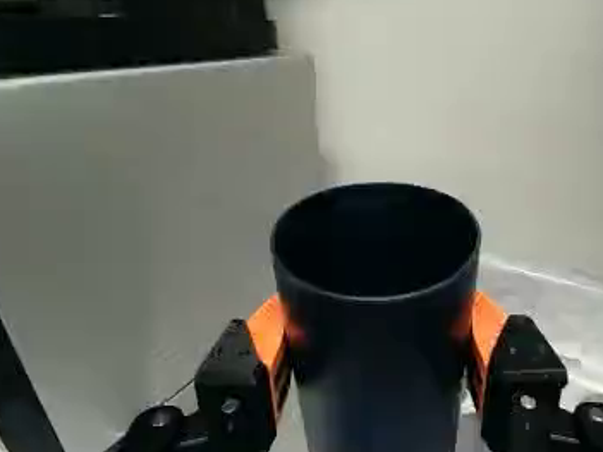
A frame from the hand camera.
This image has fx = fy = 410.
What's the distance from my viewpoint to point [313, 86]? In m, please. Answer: approx. 0.482 m
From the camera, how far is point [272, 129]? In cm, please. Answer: approx. 44.5 cm
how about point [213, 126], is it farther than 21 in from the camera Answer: no
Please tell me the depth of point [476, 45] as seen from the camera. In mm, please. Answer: approx. 419 mm
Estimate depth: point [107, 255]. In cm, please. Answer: approx. 33.9 cm
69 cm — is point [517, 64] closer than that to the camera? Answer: yes
